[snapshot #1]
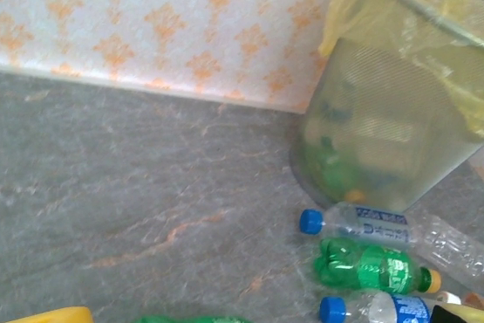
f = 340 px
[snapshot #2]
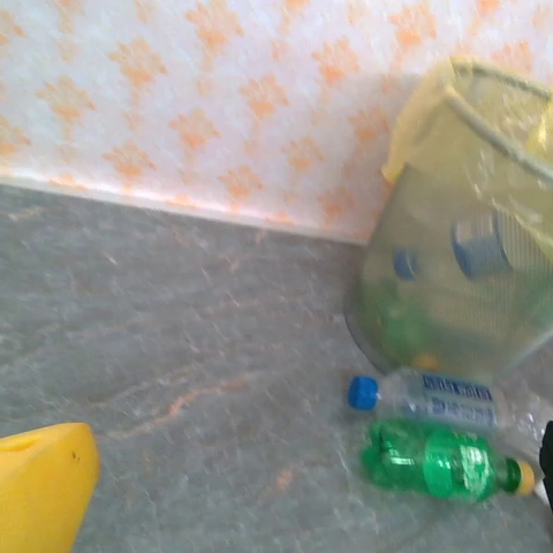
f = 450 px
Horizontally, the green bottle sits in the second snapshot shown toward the right.
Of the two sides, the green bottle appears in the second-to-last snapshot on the right.
